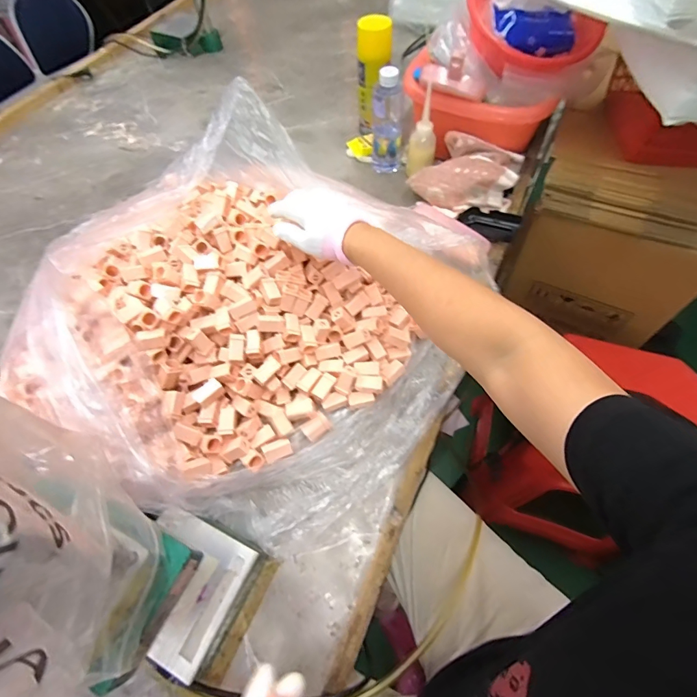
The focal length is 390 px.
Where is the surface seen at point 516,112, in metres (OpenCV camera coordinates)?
(0.294, -0.414, 0.680)

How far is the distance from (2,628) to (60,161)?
3.434ft

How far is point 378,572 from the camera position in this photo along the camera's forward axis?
1.388 ft

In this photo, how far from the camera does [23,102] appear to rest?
1.010m

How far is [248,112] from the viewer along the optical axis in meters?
0.588

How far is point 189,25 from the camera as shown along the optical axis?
3.500 ft

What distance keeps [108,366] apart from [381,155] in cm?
63.0

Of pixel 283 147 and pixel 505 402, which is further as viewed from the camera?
pixel 283 147

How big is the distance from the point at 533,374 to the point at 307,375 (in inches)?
12.05

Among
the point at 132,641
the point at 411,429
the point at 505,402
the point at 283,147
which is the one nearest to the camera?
the point at 132,641

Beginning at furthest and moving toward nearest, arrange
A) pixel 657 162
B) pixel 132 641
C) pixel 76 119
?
pixel 76 119 → pixel 657 162 → pixel 132 641

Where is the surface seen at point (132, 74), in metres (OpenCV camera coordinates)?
(-0.603, -0.766, 1.083)

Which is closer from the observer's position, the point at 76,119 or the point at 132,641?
the point at 132,641

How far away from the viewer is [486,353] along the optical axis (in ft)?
1.160

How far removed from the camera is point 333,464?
50.6 cm

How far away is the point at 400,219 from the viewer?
1.743 ft

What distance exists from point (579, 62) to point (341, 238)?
0.588 m

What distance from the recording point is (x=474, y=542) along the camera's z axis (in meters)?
0.517

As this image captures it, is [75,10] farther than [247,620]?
Yes

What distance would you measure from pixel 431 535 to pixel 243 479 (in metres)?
0.257

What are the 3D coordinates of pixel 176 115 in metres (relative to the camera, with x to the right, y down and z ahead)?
(-0.424, -0.572, 0.953)

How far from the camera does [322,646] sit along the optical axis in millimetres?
413

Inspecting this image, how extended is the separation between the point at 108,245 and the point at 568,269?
0.824m
